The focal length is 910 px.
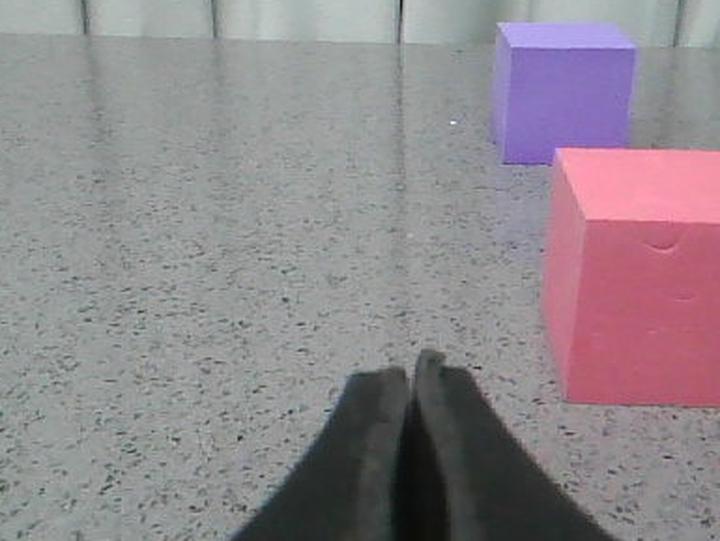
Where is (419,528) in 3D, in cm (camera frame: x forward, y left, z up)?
(10.3, -0.7, -2.8)

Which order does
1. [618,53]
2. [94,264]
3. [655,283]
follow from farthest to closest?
[618,53], [94,264], [655,283]

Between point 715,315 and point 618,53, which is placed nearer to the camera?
point 715,315

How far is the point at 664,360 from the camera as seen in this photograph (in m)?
0.263

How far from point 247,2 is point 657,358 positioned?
0.517m

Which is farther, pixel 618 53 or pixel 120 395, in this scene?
pixel 618 53

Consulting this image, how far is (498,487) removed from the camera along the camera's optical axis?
87mm

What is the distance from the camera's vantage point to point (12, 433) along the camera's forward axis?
10.35 inches

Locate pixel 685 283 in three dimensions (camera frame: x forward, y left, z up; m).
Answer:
(0.251, -0.090, -0.004)

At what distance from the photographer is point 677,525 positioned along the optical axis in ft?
0.743

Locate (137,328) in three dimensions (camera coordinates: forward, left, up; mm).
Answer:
(313, 74, -19)

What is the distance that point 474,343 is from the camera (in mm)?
302

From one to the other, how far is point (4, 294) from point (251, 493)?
145 millimetres

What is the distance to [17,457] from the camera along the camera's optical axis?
254 mm

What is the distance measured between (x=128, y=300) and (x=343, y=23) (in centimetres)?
42.0

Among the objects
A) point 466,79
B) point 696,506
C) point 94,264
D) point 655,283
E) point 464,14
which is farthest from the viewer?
point 464,14

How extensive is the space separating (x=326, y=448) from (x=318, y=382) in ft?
0.608

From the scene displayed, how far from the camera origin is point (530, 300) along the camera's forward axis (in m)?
0.328

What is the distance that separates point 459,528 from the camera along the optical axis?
8.1 cm

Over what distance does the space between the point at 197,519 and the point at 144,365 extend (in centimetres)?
7.3

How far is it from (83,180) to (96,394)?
182 millimetres

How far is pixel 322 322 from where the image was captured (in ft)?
1.032

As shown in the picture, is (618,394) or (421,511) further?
(618,394)
